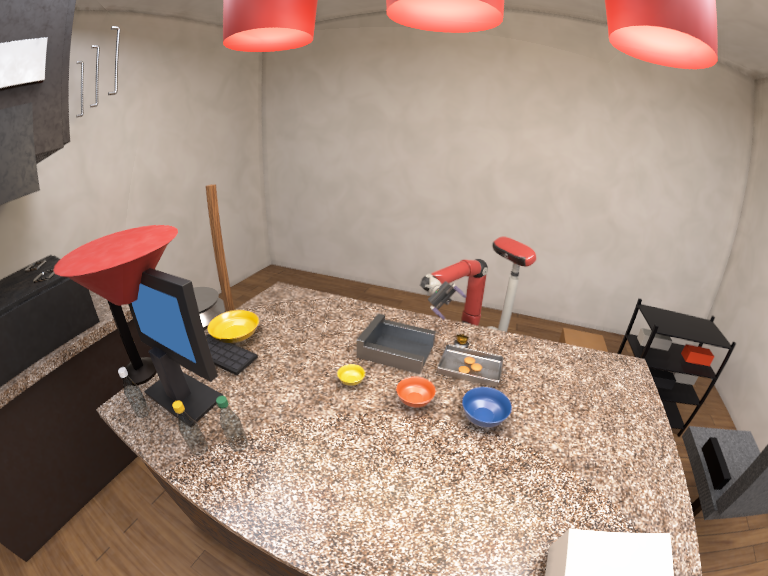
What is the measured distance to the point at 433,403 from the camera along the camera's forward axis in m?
0.979

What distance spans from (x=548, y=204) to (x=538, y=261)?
0.568m

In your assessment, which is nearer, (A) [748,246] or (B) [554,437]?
(B) [554,437]

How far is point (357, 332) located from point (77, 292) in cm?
138.8

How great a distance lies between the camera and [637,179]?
2281 mm

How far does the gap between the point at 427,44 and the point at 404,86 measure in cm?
48.5

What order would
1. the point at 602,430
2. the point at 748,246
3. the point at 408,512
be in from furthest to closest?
the point at 748,246
the point at 602,430
the point at 408,512

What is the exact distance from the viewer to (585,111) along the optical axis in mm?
2248

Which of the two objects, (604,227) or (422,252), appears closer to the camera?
(604,227)

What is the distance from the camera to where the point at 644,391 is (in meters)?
0.953

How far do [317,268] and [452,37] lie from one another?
2995 millimetres

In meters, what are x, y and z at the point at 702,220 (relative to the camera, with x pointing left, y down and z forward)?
(-3.061, -0.649, 2.098)

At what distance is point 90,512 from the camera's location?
1.038 meters

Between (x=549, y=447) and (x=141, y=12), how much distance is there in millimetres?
3849

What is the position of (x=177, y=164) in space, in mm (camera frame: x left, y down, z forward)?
(1956, -1170, 2576)

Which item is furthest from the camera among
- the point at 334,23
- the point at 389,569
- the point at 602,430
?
the point at 334,23

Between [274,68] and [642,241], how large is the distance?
14.198 feet

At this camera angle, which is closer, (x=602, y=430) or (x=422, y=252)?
(x=602, y=430)

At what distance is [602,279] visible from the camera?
9.112 feet

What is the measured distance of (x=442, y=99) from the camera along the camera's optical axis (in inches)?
106.31

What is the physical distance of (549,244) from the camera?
9.432ft

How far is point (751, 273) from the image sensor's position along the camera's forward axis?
1.672 m

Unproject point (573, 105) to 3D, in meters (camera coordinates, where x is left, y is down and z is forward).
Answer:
(-1.658, -1.596, 2.271)
